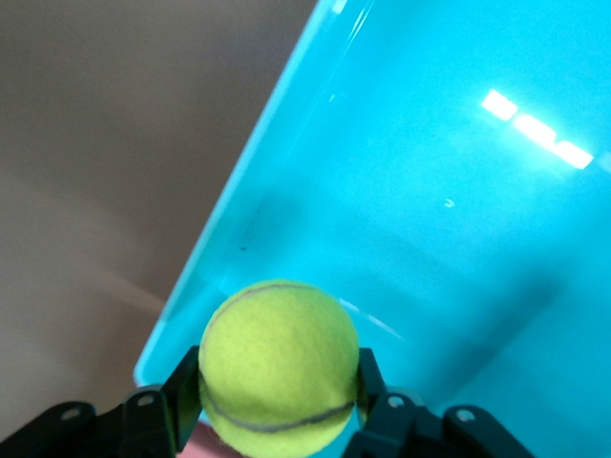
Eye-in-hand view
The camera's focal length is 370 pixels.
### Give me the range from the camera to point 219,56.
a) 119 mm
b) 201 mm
b)

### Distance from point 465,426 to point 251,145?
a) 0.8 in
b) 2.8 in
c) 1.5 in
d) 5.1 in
d)

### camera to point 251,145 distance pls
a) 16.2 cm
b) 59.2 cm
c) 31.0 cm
a)

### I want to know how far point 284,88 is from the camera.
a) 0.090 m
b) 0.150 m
b)

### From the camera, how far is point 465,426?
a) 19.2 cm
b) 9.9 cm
b)

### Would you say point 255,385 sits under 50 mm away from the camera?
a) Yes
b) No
b)

